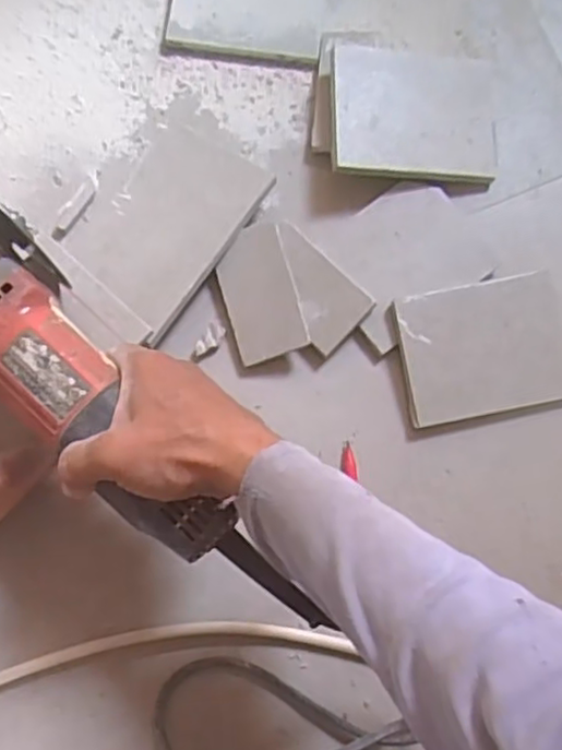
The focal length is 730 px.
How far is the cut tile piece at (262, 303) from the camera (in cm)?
51.7
